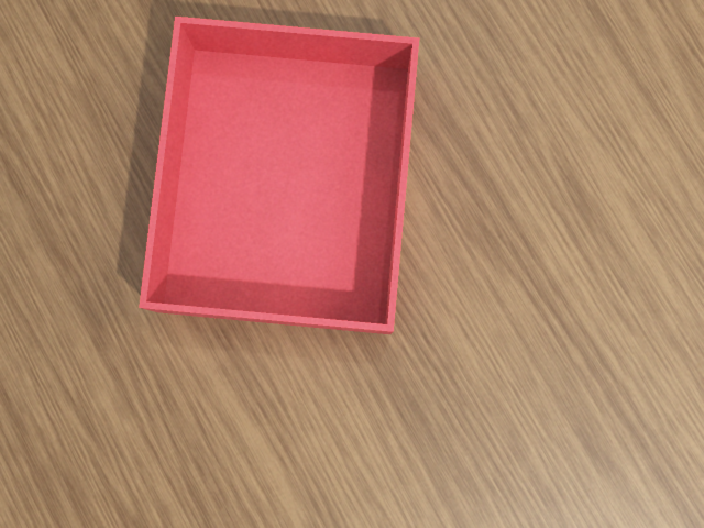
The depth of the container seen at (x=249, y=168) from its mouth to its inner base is 0.022 metres.
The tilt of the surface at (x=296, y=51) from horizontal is 90°.
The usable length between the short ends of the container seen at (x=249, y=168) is 0.085 metres.
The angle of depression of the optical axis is 83°.
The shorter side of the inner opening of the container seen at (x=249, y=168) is 0.071 metres.
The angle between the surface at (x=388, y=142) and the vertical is 90°.
